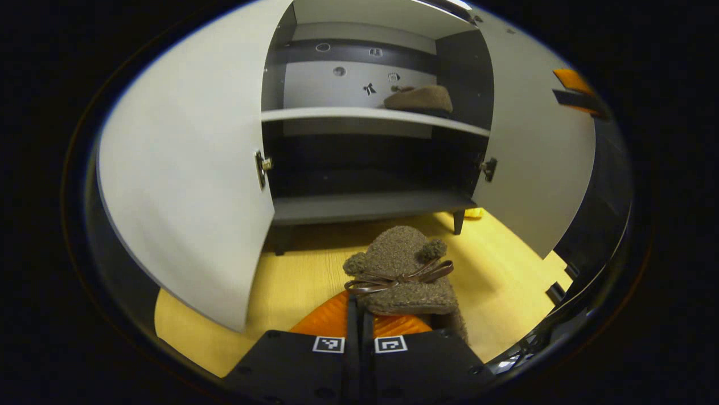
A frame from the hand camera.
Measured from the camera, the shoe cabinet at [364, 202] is 35.5 cm away.
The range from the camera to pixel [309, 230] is 42.5 cm.
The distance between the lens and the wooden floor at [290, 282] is 28.8 cm.
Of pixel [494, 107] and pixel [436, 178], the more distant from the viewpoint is pixel [436, 178].
